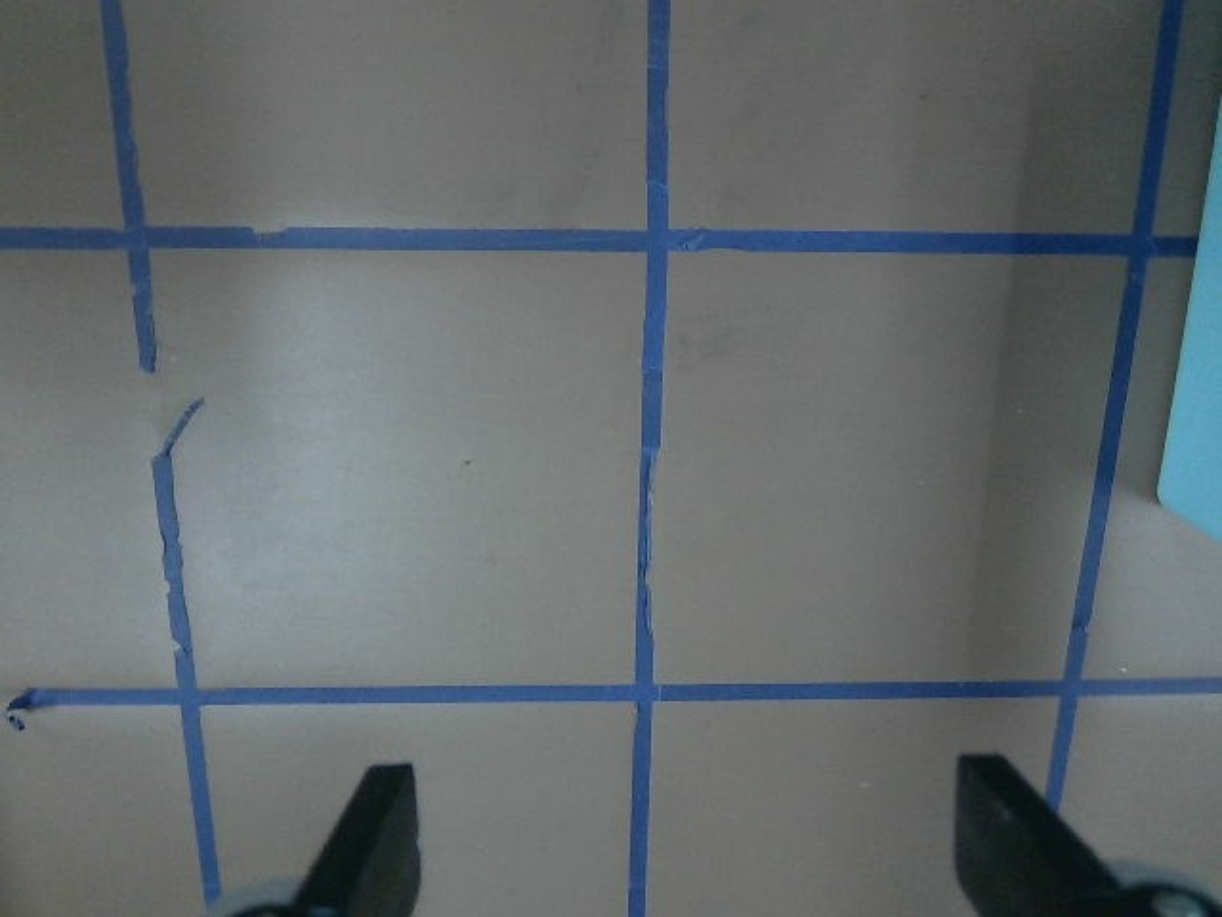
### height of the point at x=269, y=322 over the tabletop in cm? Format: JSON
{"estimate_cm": 0.0}

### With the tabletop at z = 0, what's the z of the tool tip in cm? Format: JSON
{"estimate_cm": 29.9}

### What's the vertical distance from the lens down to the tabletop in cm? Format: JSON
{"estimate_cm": 43.9}

